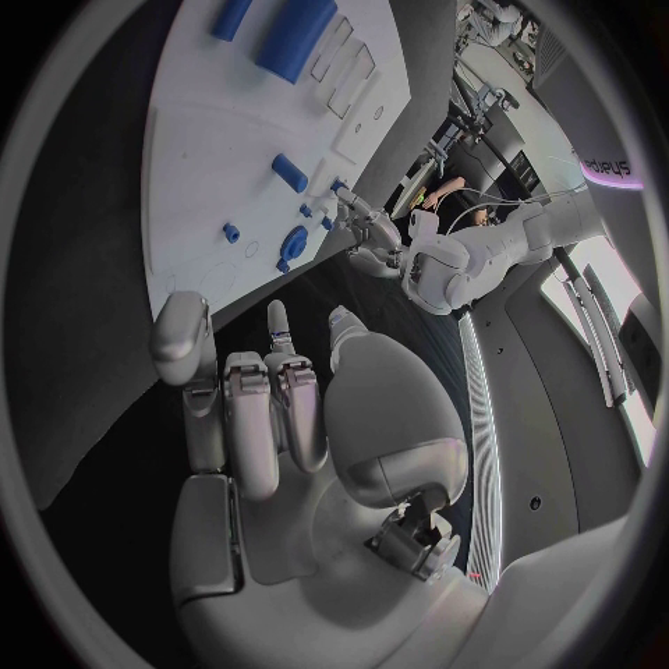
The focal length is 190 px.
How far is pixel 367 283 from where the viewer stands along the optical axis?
4.520 ft

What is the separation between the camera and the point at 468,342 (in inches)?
86.97

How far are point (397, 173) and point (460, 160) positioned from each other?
1.274 meters

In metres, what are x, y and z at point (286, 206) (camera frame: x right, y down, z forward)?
(-0.060, -0.142, 0.234)

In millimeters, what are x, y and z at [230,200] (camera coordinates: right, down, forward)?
(-90, -98, 140)

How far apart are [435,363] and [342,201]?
162.7 cm

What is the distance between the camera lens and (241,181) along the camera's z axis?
0.446ft

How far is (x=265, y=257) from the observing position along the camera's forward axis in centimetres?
28.5

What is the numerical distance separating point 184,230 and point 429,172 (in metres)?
1.964

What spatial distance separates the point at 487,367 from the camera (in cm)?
169.6

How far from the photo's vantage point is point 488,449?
1141 mm

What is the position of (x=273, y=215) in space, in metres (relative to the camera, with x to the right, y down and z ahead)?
(-0.073, -0.125, 0.221)

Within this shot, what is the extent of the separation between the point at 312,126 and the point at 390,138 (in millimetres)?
291

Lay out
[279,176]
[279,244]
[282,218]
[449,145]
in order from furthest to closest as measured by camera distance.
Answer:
[449,145] > [279,244] > [282,218] > [279,176]

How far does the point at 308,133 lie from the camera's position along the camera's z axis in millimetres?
159

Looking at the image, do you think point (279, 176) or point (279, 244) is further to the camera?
point (279, 244)

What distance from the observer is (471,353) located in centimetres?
204.5

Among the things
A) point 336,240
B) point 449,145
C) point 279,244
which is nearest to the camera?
point 279,244

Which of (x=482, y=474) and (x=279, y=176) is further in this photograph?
(x=482, y=474)

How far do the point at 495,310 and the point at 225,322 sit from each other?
313.2 cm

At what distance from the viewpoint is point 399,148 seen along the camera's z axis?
39.5cm

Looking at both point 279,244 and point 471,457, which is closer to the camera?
point 279,244

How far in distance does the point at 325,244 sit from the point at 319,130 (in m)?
0.324
